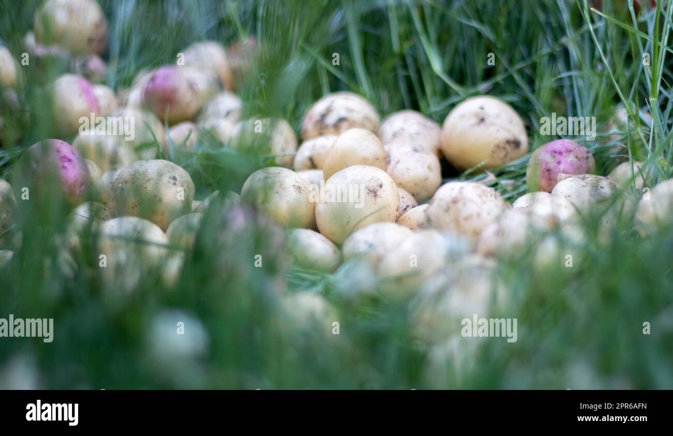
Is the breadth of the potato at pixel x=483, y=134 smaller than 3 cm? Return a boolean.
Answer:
False
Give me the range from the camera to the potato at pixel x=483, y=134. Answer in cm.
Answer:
81.8
